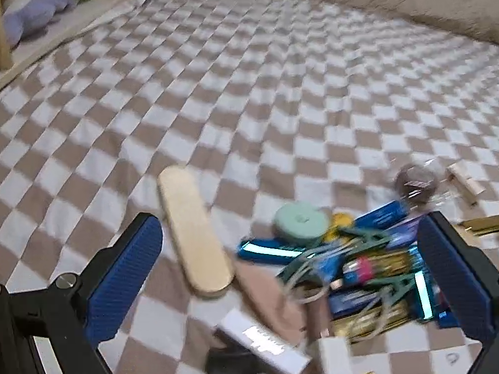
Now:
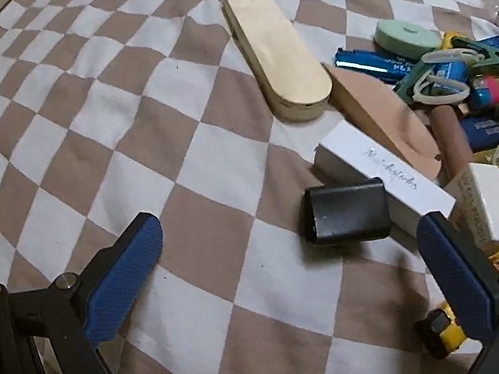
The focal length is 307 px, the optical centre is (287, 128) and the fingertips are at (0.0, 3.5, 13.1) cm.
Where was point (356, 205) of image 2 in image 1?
[236, 364]
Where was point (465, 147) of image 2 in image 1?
[326, 320]
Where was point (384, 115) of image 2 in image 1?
[267, 299]
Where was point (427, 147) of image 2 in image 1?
[295, 322]
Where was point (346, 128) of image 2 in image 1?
[238, 311]
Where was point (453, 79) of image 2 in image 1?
[325, 270]
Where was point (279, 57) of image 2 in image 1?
[196, 250]
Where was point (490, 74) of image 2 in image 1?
[365, 255]
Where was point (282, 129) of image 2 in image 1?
[197, 305]
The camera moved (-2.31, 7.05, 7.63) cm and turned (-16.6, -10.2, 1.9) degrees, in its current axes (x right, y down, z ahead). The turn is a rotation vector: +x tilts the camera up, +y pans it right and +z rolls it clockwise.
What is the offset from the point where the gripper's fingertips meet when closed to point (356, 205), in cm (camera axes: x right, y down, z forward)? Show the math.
Same point in image 1: (236, 364)
Lens distortion: too large to triangulate
Estimated depth ~ 11.2 cm
Right of the camera = (x - centre x) * depth / focal length = (356 - 287) * 11.2 / 307 = 2.5 cm
Down from the camera = (y - centre y) * depth / focal length = (205 - 128) * 11.2 / 307 = 2.8 cm
From the fingertips = (right, down, depth) - fingertips = (2.5, 2.8, 11.2) - (0.0, 3.5, 13.1) = (2.5, -0.7, -1.9) cm
Is that point where the fingertips would close? maybe
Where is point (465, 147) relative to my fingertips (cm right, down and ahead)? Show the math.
Same point in image 1: (326, 320)
Lens distortion: too large to triangulate
Estimated depth ~ 13.9 cm
Right of the camera ~ 9.2 cm
Down from the camera ~ 1.0 cm
From the fingertips = (right, down, depth) - fingertips = (9.2, 1.0, 13.9) - (0.0, 3.5, 13.1) = (9.2, -2.5, 0.8) cm
Is that point where the fingertips would close? no
